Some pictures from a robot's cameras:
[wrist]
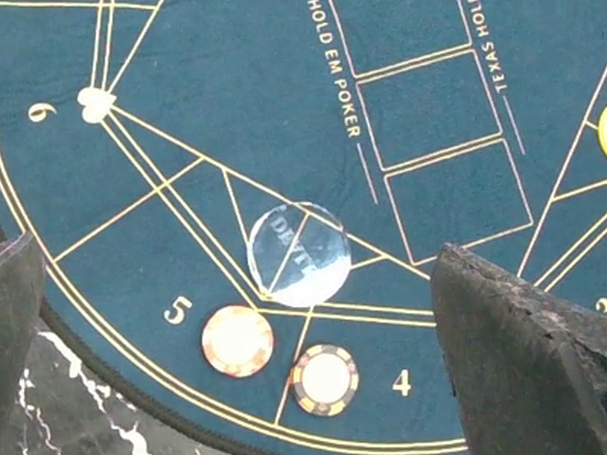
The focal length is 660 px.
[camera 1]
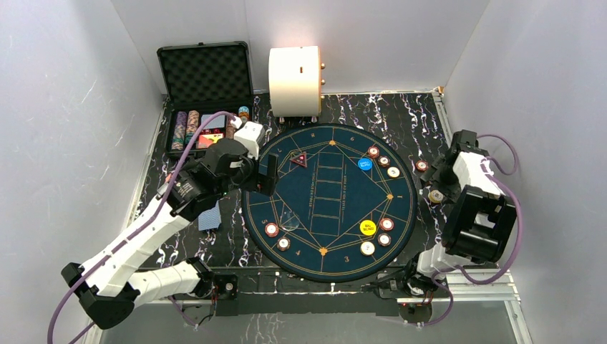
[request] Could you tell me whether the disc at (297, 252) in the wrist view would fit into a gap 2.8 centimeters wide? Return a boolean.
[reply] false
